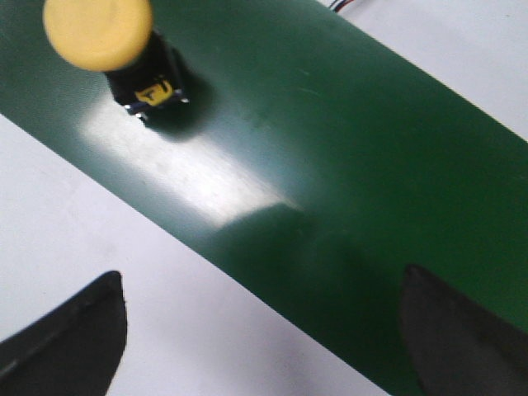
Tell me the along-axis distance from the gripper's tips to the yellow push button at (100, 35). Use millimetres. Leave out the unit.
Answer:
40
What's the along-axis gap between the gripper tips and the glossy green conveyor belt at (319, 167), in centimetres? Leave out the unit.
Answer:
10.8
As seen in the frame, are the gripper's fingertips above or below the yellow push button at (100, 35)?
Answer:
Below.
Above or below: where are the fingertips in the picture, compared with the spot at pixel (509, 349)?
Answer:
Above.
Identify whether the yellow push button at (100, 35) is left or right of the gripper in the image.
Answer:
left
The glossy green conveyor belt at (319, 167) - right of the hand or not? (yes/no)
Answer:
Yes.
